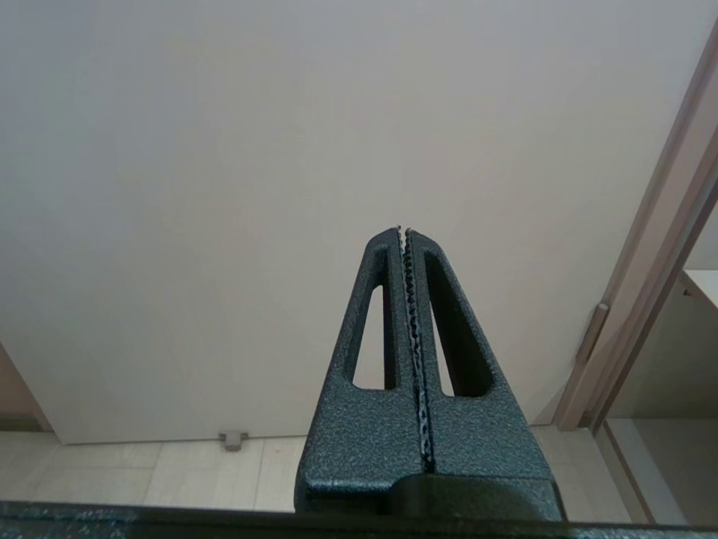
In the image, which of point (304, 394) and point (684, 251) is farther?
point (304, 394)

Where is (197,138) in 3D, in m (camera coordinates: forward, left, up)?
(0.554, 0.186, 0.149)

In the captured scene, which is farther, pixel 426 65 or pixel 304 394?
pixel 304 394

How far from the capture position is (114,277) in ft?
2.205

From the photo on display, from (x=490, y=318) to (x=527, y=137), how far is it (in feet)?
0.930

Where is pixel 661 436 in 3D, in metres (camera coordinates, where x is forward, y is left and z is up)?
(0.796, -0.500, -0.276)

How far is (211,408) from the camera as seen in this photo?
844 mm

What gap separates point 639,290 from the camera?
2.231 feet

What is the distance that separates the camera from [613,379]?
2.584 feet

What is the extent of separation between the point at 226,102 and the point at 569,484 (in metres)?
0.797

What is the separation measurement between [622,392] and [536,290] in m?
0.264

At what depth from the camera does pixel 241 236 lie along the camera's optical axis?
0.633 meters

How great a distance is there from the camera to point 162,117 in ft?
1.769

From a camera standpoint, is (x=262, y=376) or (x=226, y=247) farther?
(x=262, y=376)

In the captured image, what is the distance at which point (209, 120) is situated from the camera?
21.29 inches

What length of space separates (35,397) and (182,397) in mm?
258

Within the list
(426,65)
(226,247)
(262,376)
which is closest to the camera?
(426,65)

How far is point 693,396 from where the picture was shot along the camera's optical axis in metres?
0.793

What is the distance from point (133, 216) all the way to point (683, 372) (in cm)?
84.1

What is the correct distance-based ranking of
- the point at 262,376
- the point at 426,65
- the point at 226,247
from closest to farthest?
the point at 426,65 → the point at 226,247 → the point at 262,376

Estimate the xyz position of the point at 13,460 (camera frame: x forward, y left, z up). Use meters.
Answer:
(0.863, 0.627, -0.346)

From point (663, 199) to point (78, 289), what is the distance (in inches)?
31.04

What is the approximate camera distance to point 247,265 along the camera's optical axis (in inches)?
26.05
